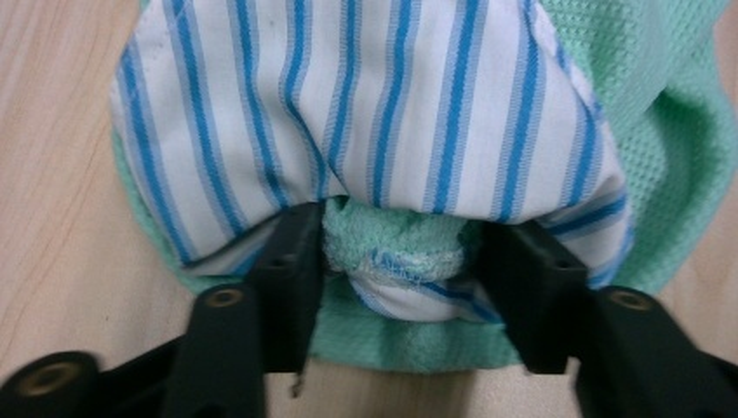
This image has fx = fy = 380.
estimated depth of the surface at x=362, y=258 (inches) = 3.3
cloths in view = Yep.
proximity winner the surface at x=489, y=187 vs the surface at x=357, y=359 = surface at x=489, y=187
